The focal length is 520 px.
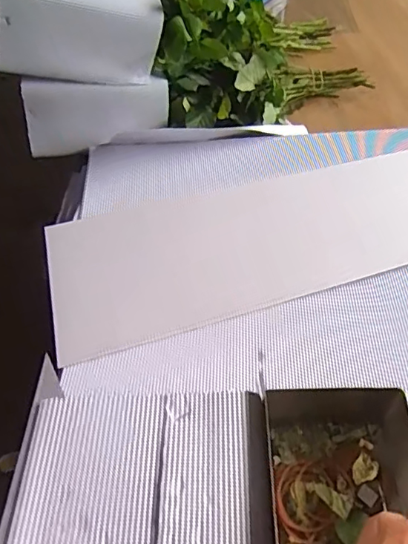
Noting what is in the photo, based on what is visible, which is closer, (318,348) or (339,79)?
(318,348)

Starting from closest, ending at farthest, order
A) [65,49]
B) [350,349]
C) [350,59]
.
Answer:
[350,349]
[65,49]
[350,59]

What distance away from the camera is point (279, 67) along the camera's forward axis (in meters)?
0.89

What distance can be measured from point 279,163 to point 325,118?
204 millimetres

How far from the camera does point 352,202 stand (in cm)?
84.4

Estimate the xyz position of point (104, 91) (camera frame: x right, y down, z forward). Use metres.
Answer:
(-0.154, -0.280, 0.797)

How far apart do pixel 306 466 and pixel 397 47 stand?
3.146ft

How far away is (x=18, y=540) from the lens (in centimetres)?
36.9

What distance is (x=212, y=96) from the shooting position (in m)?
0.80

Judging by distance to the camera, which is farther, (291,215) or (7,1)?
(291,215)

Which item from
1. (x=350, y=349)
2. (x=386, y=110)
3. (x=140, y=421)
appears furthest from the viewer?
(x=386, y=110)

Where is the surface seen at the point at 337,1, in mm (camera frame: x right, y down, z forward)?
(331, -679, 1204)

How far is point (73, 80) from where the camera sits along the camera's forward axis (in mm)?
777

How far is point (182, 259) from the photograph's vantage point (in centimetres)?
84.3

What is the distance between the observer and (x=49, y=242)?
2.446 ft

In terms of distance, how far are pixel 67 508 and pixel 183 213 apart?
482mm

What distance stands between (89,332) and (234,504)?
51.4 centimetres

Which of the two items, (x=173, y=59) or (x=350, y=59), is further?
(x=350, y=59)

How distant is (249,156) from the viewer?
79.7 cm

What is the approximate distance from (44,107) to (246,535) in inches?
26.28

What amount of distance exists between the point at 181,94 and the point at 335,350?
454 millimetres

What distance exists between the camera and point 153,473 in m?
0.39

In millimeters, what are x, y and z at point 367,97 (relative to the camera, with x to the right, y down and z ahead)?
(310, -331, 935)
